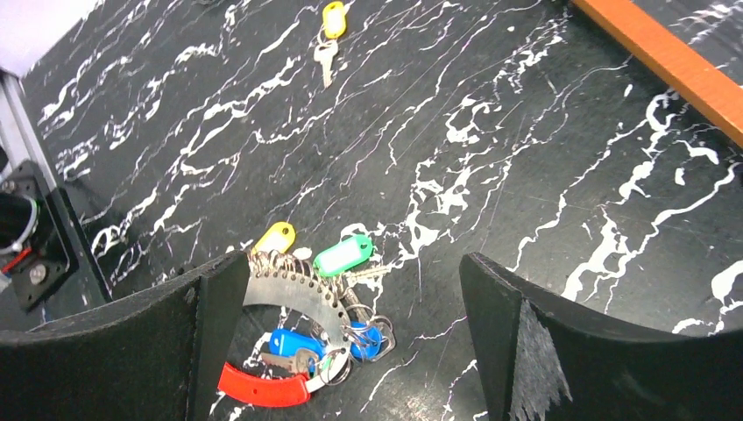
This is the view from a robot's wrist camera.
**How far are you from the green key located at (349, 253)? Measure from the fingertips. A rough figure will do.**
Approximately 0.13 m

